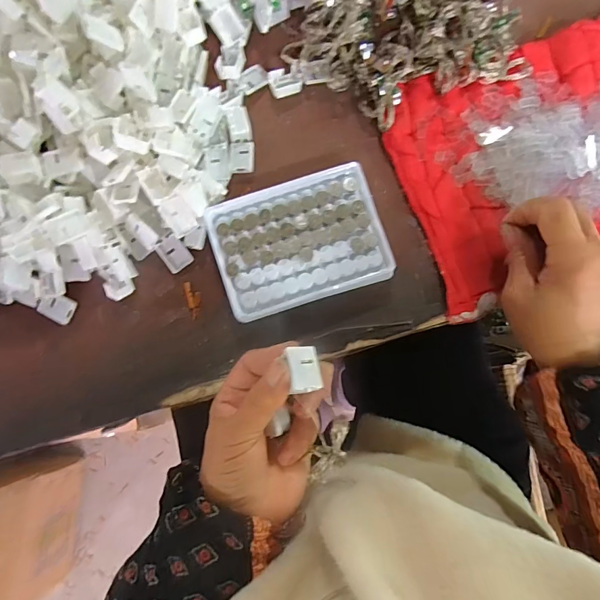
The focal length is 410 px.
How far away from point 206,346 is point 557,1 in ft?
1.439

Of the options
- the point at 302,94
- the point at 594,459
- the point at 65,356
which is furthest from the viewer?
the point at 302,94

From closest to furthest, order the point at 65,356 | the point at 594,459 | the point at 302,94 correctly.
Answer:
the point at 594,459
the point at 65,356
the point at 302,94

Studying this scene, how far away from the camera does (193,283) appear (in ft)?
1.147

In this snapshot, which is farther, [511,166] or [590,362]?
[511,166]

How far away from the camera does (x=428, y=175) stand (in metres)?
0.351

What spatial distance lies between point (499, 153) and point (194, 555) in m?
0.372

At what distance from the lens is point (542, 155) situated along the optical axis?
34.1cm

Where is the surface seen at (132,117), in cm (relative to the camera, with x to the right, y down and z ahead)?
(-12.5, -13.5, 32.9)

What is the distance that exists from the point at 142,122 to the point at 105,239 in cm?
9.4

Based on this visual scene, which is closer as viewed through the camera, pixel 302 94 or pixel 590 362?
pixel 590 362

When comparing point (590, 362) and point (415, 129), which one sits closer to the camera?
point (590, 362)

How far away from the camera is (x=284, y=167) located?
36.7 cm

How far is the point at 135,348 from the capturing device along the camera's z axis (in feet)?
1.134

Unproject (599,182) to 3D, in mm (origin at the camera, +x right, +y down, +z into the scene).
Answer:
(248, -95, 338)

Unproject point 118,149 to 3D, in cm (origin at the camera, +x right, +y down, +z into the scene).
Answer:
(-13.6, -11.2, 33.1)

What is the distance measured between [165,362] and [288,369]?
0.150m

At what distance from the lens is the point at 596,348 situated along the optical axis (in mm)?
265

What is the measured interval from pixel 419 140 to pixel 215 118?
17.2 cm

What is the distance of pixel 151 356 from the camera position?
34.4 centimetres

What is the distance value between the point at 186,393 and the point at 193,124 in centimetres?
21.8

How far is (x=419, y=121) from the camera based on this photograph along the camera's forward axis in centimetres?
35.9

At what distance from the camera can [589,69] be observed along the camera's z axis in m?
0.360
